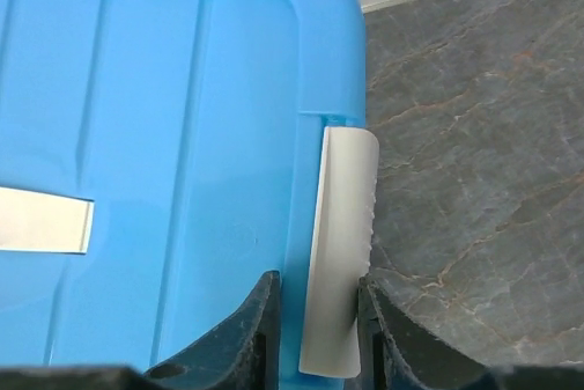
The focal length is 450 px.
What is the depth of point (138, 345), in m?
0.162
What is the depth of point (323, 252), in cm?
14.8
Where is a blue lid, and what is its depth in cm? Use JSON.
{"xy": [164, 87], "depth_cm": 17.2}
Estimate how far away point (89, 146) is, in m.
0.175
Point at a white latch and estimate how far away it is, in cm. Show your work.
Location: (0, 218)
Opposite edges: (22, 251), (26, 190)
Size in pixels = sqrt((26 - 22)**2 + (251 - 190)**2) = 61 px
Real size ~ 2.3 cm
Distance from the camera = focal length * real size / size in pixels = 450 * 2.3 / 61 = 17.0 cm
